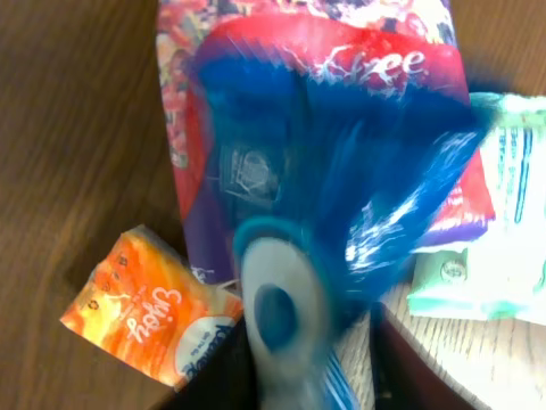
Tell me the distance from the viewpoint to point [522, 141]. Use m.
0.173 metres
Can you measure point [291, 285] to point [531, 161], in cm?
16.5 centimetres
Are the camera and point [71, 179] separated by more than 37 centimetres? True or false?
False
